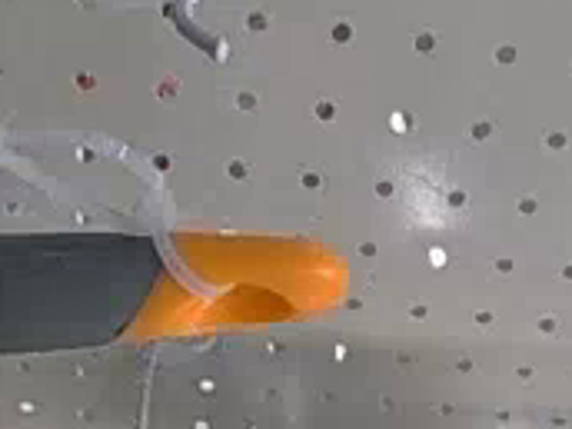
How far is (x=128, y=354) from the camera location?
32.7cm

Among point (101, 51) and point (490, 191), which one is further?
point (490, 191)

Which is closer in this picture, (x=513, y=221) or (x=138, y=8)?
(x=138, y=8)

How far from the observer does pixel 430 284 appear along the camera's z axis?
31.1cm

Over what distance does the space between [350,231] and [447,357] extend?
0.277ft

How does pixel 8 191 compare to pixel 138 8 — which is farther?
pixel 8 191

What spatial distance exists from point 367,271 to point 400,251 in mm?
16

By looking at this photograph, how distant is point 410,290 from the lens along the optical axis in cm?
31.2

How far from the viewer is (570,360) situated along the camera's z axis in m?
0.337

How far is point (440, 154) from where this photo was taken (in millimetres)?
278

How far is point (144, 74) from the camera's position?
257mm

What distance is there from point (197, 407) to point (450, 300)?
0.429 ft

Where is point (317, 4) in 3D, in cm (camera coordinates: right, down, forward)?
(1.0, -7.0, 24.6)

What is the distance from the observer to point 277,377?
13.27 inches

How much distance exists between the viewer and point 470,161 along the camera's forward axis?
0.280 meters

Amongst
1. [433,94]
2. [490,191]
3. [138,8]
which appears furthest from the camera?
[490,191]

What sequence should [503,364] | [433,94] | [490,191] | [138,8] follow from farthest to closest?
1. [503,364]
2. [490,191]
3. [433,94]
4. [138,8]

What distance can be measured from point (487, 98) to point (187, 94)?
0.352 ft

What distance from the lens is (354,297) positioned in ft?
1.026

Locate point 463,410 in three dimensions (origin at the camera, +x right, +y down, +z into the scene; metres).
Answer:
(0.086, 0.096, 0.352)

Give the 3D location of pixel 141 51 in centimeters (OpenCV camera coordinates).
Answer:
(-5.1, -5.7, 25.2)

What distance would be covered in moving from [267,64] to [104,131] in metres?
0.066

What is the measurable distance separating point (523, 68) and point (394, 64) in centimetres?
4.5
